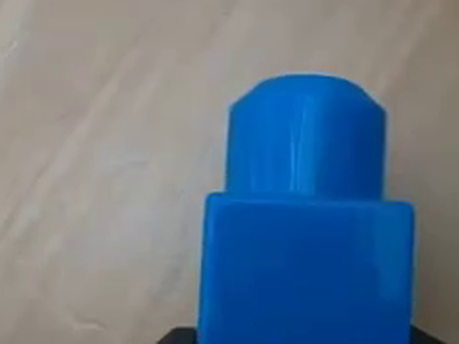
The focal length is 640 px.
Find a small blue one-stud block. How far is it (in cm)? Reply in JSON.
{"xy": [307, 260], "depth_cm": 9.0}
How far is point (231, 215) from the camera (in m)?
0.09
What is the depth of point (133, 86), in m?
0.12
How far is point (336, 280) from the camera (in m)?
0.09
